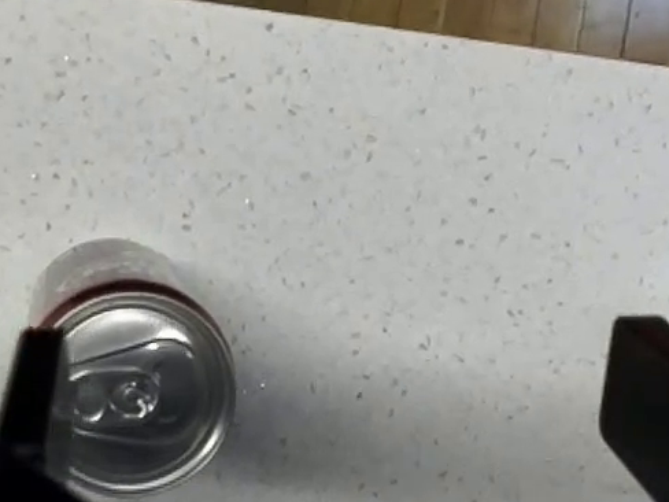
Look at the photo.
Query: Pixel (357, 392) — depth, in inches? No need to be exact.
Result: 15 inches
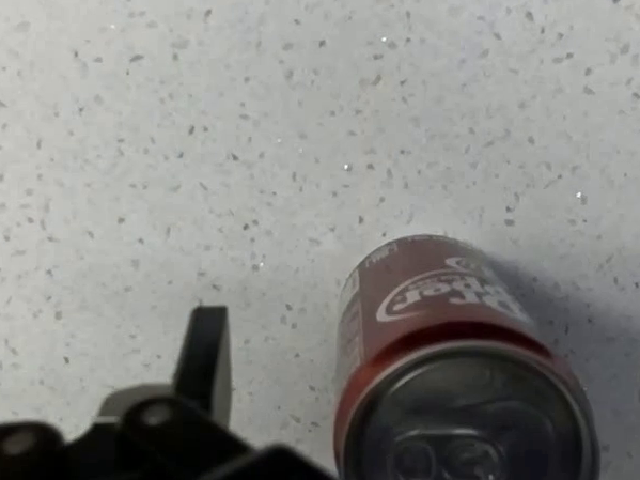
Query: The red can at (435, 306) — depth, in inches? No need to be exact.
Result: 7 inches
